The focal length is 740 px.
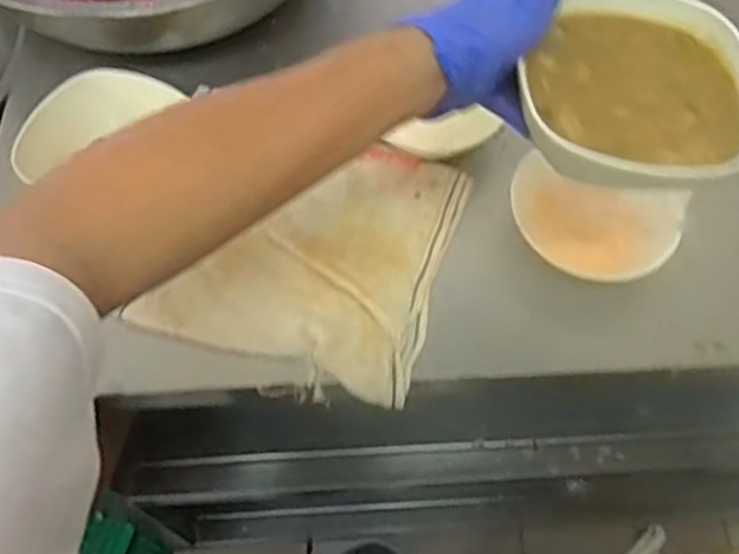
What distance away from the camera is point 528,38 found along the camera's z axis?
39.1 centimetres

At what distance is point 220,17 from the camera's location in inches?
27.25

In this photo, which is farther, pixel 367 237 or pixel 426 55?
pixel 367 237

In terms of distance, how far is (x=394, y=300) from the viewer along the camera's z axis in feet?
1.998

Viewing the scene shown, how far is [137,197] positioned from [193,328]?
28.0 cm

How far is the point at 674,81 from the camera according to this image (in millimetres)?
416

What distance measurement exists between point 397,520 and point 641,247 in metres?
0.890

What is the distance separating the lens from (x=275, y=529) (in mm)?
1343

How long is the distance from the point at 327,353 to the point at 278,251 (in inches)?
4.03

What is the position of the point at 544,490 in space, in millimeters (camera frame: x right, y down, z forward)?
(312, 377, 1299)

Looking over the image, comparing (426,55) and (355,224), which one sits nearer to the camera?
(426,55)

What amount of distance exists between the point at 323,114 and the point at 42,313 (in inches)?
6.12

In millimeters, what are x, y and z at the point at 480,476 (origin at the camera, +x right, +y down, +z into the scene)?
(147, 259, 961)

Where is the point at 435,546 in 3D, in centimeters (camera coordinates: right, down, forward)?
(12.1, 48.0, 132.9)

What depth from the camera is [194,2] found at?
24.97 inches

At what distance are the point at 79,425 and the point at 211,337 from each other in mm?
302

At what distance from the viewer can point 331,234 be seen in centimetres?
64.9

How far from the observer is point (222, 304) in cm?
60.7

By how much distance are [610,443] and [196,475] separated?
517 millimetres

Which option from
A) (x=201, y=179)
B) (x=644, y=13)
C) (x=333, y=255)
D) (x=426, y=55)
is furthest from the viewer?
(x=333, y=255)

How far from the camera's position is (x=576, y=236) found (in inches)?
25.52

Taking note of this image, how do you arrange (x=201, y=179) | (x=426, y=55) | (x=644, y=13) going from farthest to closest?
(x=644, y=13), (x=426, y=55), (x=201, y=179)

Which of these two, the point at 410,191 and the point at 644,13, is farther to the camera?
the point at 410,191
